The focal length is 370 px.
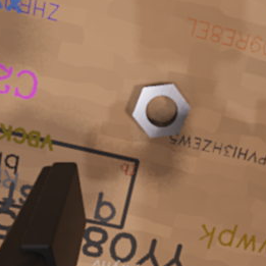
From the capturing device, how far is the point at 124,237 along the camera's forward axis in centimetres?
22.0

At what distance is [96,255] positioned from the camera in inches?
8.76

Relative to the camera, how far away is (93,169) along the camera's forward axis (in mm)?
212

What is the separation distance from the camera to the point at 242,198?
21.2 cm

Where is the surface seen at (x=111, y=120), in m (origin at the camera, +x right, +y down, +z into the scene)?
(-0.011, -0.007, 0.206)

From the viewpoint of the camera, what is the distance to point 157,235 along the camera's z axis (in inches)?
8.62

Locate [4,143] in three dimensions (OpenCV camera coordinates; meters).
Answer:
(-0.070, 0.006, 0.210)

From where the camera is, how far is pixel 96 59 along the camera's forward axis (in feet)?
0.654

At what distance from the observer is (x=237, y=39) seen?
7.66 inches

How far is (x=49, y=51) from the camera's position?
19.9cm

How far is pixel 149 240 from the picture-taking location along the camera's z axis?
8.65 inches
